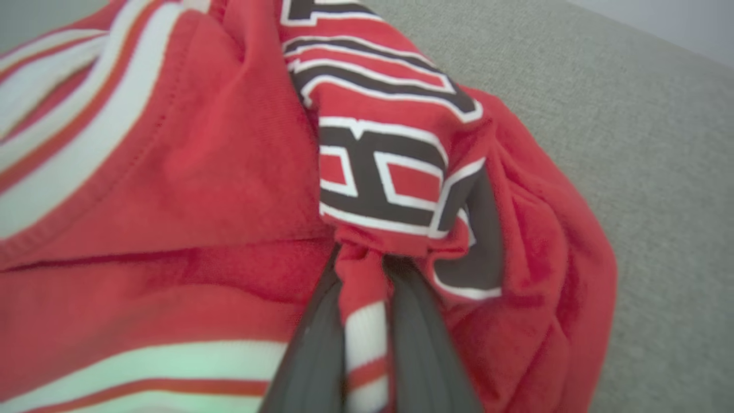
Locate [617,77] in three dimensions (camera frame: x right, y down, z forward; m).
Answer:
(0.108, -0.060, 0.113)

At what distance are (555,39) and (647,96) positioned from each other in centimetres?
4.6

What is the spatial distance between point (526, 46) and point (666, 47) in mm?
70

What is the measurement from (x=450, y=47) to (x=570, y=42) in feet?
0.184

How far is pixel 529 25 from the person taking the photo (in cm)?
12.7

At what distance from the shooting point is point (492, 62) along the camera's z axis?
0.118 metres

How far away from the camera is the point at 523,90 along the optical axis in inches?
4.37

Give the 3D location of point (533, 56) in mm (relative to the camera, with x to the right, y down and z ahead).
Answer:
(73, -71, 119)

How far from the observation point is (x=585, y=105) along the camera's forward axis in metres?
0.107

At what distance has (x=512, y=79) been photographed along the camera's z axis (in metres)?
0.114

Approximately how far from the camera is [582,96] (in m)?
0.109

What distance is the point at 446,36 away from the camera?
0.125m

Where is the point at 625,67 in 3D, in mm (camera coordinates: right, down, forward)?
(114, -66, 115)

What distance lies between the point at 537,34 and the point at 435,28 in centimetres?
4.7

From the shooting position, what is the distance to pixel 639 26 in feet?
0.415

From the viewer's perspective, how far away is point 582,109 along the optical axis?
0.106m
